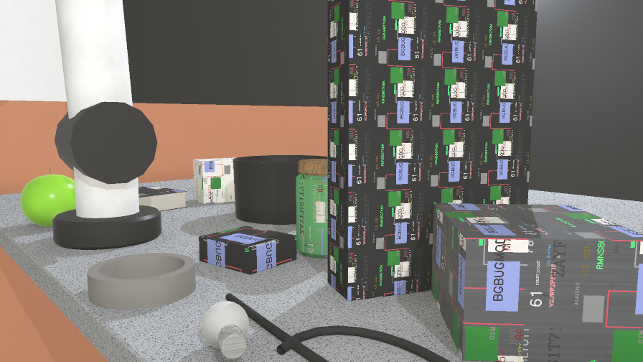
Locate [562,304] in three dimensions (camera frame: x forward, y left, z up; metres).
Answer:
(0.327, -0.155, -0.079)

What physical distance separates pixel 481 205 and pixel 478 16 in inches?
6.68

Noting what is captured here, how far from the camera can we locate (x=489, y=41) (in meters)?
0.464

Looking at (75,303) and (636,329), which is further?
(75,303)

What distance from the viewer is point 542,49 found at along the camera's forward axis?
2624 mm

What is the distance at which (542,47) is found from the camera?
2622 mm

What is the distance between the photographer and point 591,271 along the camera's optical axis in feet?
1.060

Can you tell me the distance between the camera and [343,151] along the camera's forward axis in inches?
17.39

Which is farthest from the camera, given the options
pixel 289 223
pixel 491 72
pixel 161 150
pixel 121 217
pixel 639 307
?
pixel 161 150

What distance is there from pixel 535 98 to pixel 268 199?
2291mm

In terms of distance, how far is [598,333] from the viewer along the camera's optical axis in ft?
1.075

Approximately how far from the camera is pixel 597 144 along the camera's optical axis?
2.582m

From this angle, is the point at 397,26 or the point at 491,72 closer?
the point at 397,26

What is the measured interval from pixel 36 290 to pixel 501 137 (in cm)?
109.6

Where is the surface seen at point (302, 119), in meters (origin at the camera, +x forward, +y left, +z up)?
(1.604, 0.060, 0.194)

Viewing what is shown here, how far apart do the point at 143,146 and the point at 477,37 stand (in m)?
0.424

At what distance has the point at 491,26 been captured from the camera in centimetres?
46.3
